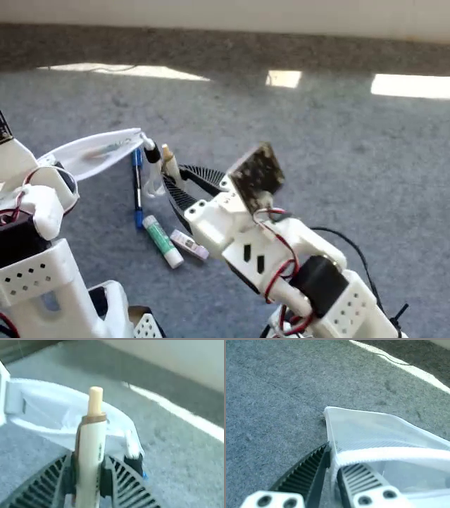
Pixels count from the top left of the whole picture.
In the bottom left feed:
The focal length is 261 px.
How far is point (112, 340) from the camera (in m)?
0.710
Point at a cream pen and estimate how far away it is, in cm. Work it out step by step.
Location: (87, 464)
Edge pixels: (76, 467), (99, 469)
Apparent size = sqrt((99 - 76)^2 + (469 - 467)^2) = 23 px
True size: about 1.1 cm
Depth = focal length * true size / apparent size = 261 * 1.1 / 23 = 12.5 cm
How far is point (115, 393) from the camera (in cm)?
53.7
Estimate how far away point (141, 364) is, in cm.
62.0
